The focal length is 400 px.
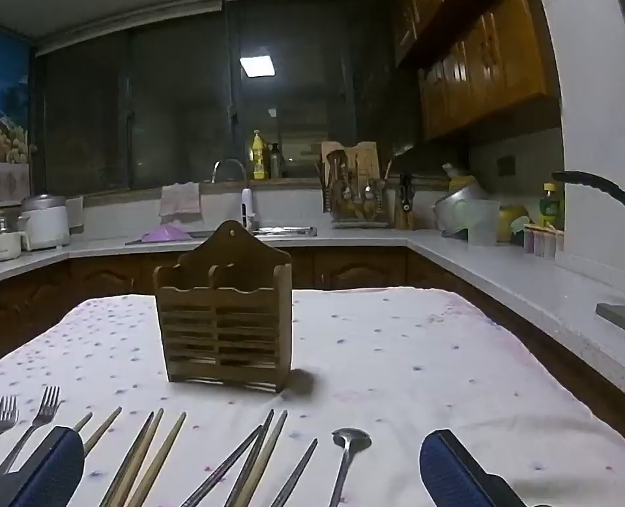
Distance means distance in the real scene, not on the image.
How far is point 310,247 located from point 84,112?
1.767 meters

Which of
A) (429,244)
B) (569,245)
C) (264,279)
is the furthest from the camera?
(429,244)

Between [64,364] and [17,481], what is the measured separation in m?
0.501

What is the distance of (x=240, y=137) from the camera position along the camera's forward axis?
215.6cm

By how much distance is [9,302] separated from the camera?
1.122 metres

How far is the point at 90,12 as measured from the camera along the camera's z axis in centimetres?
189.1

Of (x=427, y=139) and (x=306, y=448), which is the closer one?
(x=306, y=448)

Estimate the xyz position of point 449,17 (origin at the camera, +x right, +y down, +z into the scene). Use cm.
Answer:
(55.9, -92.8, 130.7)

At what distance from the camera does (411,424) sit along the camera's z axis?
1.141ft

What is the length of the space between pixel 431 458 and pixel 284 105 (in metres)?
2.240

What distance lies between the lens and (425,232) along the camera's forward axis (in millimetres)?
1764

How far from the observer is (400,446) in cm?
31.4

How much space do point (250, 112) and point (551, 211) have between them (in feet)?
5.293

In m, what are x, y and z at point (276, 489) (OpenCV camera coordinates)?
(-0.022, 0.172, 0.258)

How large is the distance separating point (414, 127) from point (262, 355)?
2006 mm

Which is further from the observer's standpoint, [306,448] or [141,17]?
[141,17]

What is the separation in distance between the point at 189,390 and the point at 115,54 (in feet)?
8.063

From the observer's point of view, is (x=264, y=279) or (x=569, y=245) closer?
(x=264, y=279)

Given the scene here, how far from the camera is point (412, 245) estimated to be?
1399 millimetres

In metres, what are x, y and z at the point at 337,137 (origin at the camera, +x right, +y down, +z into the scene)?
(0.148, -0.641, 2.144)

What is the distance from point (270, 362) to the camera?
1.380 feet

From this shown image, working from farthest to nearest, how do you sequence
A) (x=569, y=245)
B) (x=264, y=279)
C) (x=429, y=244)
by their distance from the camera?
(x=429, y=244), (x=569, y=245), (x=264, y=279)

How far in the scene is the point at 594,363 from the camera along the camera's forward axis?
0.386m
